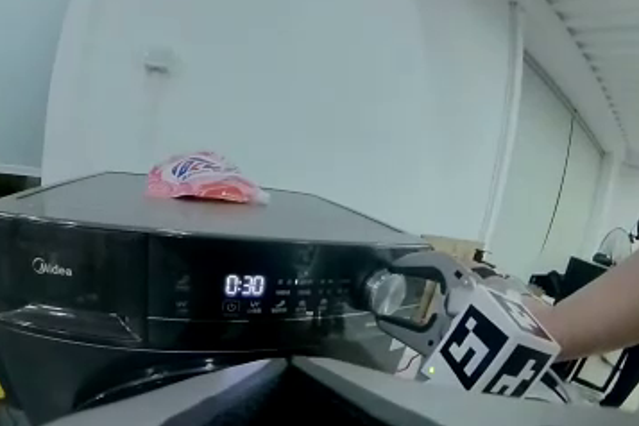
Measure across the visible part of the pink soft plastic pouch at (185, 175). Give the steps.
Actual size ≈ 19.5 cm
Endpoints: (149, 173), (249, 179)
Size in the image = √((249 - 149)² + (179 - 173)²) = 100 px
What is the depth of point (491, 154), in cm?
137.7
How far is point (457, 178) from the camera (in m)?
1.320
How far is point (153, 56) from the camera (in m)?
0.797
